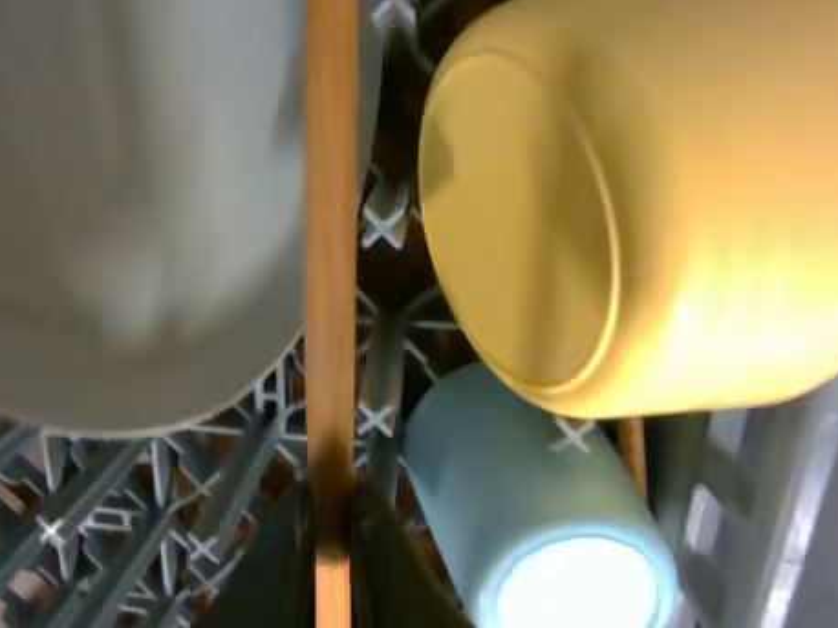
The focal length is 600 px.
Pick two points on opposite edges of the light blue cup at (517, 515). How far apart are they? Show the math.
Physical size ≈ 5.7 cm
Opposite edges: (440, 548), (625, 471)
Size in the image = √((625 - 440)² + (548 - 471)²) = 200 px
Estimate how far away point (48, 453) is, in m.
0.284
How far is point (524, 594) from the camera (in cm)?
15.6
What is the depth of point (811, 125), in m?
0.097
